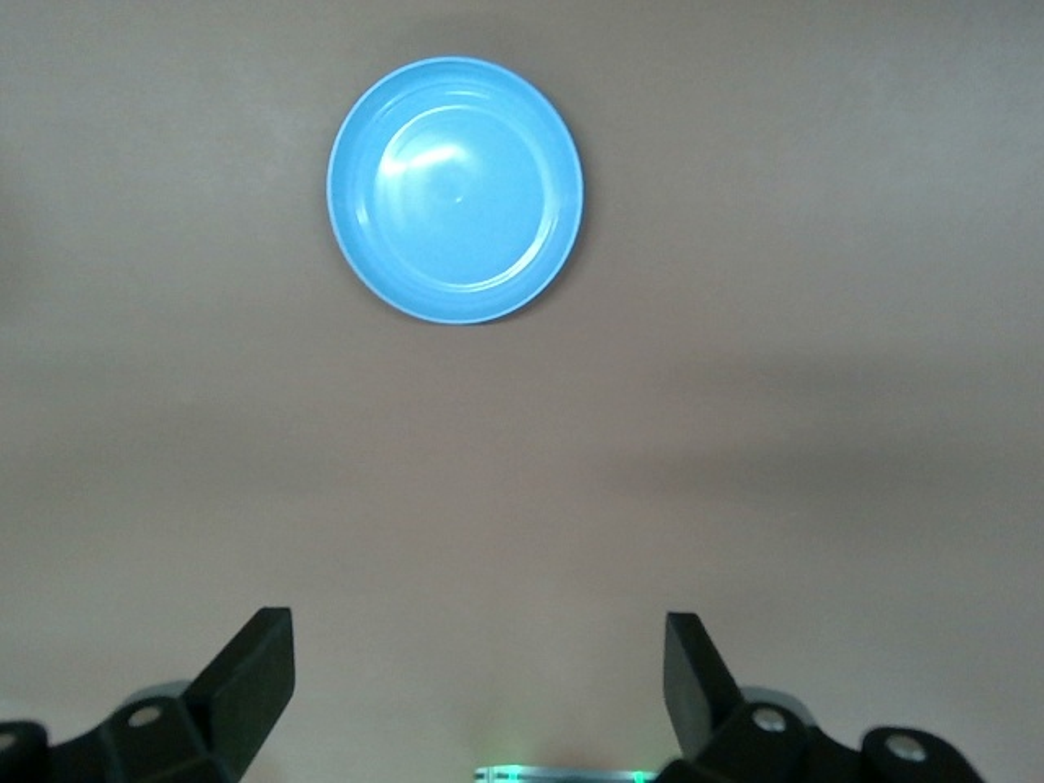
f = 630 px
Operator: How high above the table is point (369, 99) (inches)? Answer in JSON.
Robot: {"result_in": 0.8}
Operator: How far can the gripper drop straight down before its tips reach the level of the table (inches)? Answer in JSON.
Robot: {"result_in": 15.3}
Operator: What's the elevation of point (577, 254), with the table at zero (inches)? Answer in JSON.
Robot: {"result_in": 0.0}
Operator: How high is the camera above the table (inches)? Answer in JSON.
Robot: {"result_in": 20.9}
